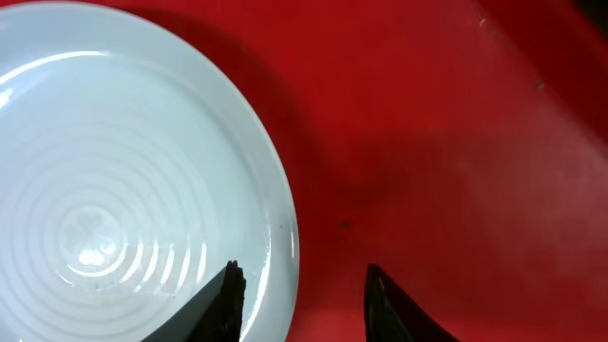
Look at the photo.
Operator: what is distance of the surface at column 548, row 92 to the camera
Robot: 12.6cm.
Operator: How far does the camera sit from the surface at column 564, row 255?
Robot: 12.8cm.
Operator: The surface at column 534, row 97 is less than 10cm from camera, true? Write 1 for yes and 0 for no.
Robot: 0
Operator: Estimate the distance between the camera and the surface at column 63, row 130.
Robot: 13.6cm.
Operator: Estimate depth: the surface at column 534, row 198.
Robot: 12.8cm.
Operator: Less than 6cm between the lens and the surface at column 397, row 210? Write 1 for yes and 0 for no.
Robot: 0
